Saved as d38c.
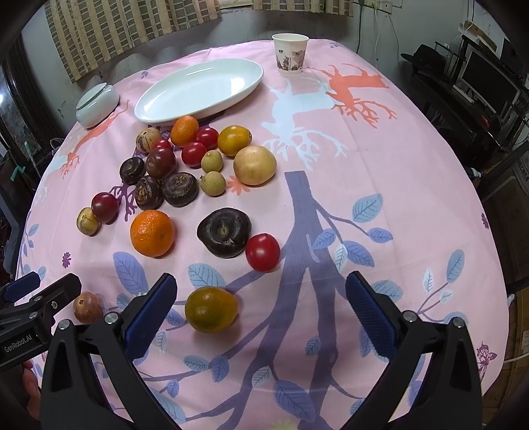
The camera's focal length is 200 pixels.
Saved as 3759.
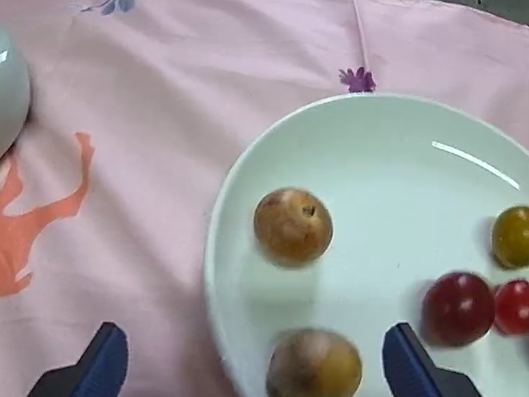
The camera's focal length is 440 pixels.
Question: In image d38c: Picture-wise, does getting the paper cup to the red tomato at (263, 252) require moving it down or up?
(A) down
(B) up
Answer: A

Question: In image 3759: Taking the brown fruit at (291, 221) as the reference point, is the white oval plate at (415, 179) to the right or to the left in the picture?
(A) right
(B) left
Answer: A

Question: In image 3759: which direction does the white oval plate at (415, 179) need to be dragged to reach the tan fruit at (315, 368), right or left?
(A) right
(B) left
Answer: B

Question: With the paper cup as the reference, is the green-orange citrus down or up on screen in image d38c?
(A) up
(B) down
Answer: B

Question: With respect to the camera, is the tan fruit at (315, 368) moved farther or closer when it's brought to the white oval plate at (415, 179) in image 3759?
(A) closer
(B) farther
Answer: B

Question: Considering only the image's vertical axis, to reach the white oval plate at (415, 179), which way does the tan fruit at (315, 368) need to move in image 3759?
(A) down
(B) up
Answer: B

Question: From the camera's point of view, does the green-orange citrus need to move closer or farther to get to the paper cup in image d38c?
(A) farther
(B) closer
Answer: A

